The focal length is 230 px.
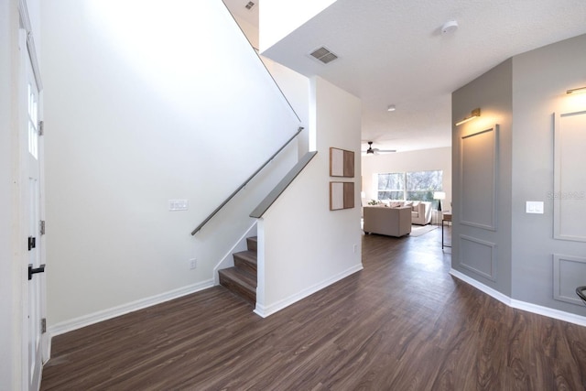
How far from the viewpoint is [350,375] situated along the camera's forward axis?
1.65 metres

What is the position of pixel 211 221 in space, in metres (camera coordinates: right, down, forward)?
(-1.11, 0.35, 3.15)

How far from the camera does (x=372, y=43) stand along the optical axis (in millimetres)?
2266

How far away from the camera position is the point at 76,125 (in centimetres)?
221

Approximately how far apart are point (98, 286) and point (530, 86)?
4.88m

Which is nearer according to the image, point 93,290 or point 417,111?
point 93,290

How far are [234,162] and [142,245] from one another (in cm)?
153

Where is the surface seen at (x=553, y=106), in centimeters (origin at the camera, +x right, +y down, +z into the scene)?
(261, -89, 234)

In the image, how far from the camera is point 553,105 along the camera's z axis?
234 cm

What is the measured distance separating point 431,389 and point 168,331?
2.16 metres

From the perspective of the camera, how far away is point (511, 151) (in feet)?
8.48

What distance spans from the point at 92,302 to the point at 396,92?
450 cm

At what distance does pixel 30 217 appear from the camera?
1.41 m

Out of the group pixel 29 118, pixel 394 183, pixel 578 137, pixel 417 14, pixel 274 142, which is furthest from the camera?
pixel 394 183

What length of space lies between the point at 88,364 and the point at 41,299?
0.62m

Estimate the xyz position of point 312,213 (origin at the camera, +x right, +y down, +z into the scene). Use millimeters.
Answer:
(250, 233, 2969)

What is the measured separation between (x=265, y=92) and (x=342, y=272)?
9.99 ft

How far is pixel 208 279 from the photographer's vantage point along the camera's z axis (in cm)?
311

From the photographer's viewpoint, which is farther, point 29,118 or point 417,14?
point 417,14

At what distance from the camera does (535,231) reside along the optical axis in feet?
8.05

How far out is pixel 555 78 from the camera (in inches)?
91.7

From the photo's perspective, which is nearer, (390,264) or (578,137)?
(578,137)

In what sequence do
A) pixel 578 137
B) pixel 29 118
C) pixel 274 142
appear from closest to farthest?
pixel 29 118 < pixel 578 137 < pixel 274 142
